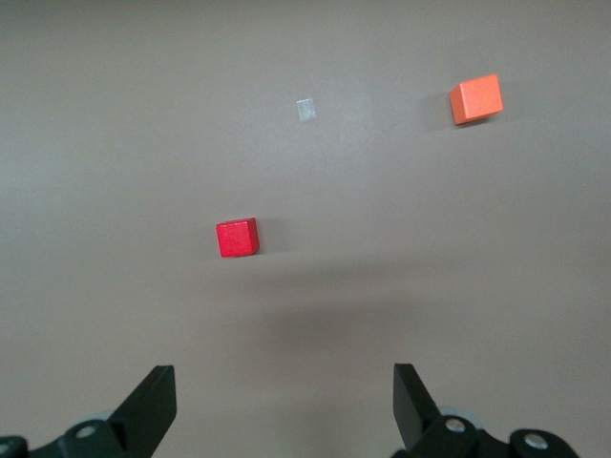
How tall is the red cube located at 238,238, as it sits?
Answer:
About 46 millimeters.
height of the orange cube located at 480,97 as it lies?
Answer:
About 43 millimeters.
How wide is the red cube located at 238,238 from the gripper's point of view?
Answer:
About 59 millimeters.
